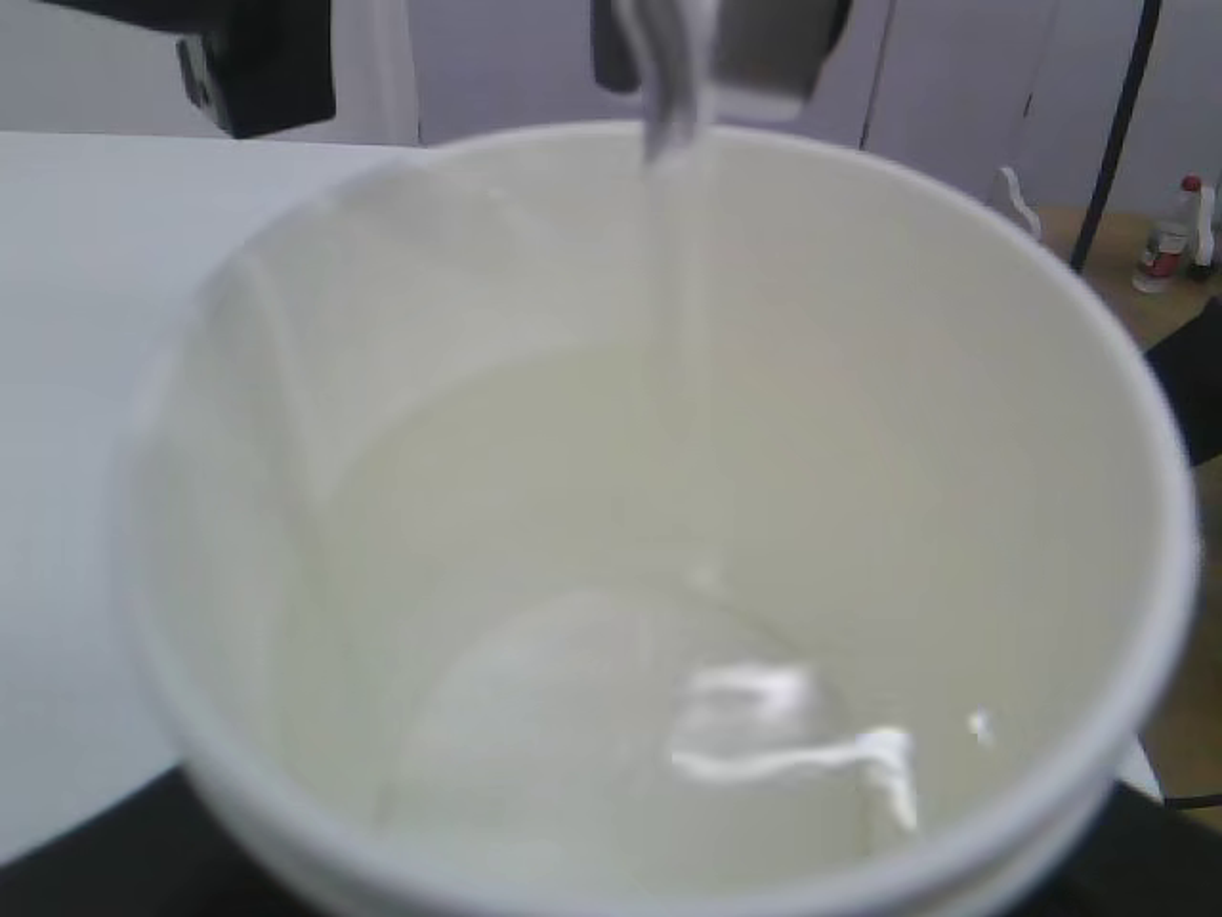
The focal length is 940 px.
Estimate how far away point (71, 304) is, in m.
0.395
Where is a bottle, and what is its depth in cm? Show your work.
Location: (1156, 268)
Edge pixels: (1146, 291), (1196, 176)
Size in the image = √((1196 - 1146)² + (291 - 176)²) = 125 px
Actual size ≈ 19.9 cm
Depth = focal length · actual size / size in the image = 940 · 19.9 / 125 = 149.6 cm
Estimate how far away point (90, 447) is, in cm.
32.5
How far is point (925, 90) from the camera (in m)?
1.335
